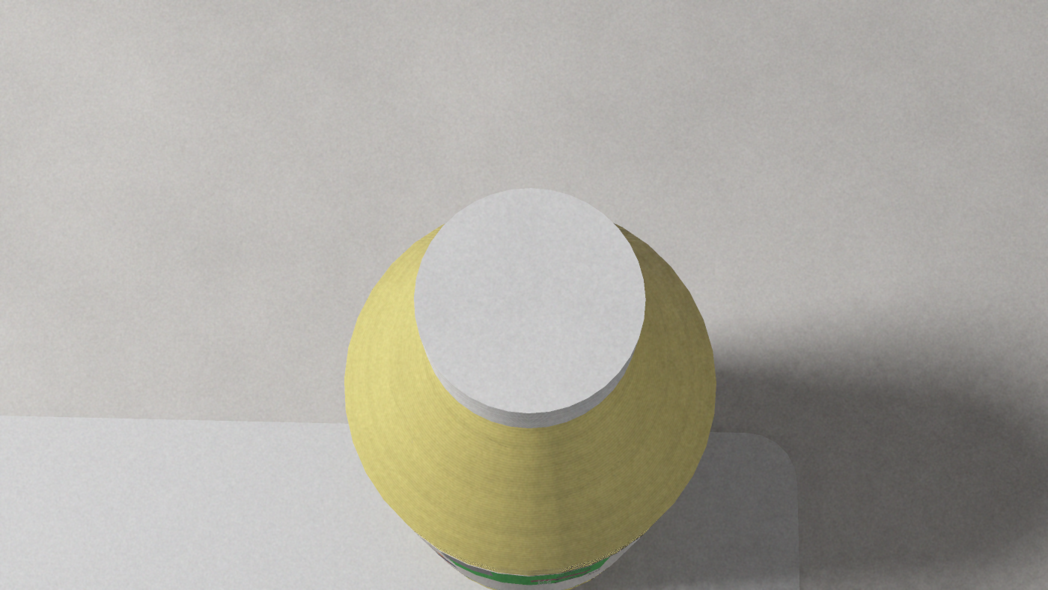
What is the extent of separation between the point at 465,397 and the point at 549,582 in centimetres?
11.1

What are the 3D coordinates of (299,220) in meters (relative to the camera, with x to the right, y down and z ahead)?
(-0.062, -0.021, 0.391)

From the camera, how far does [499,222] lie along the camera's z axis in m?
0.185

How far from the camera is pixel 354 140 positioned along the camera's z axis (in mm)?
396

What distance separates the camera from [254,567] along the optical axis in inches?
14.46

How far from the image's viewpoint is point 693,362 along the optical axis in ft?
0.757

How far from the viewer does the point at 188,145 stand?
396 mm

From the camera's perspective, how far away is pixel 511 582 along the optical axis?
0.285 meters

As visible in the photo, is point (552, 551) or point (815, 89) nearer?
point (552, 551)

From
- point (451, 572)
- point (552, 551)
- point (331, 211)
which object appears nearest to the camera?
point (552, 551)

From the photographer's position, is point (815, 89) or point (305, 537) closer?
point (305, 537)

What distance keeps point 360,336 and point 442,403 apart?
36 millimetres

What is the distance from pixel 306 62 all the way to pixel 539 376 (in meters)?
0.243

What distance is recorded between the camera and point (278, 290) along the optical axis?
0.386 metres

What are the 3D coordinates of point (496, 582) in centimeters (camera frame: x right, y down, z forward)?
(-0.6, 6.2, 30.3)

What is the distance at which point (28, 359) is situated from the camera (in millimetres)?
382

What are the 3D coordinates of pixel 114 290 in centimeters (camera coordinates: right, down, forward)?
(-11.2, -0.1, 38.6)

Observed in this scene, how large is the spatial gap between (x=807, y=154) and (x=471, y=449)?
0.703ft

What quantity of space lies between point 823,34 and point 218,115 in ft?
0.569

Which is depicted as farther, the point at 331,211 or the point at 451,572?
the point at 331,211

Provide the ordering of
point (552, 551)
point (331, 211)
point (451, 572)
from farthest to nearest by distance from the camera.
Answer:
1. point (331, 211)
2. point (451, 572)
3. point (552, 551)

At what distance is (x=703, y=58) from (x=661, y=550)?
0.456 ft

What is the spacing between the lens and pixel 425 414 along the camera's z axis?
0.695ft
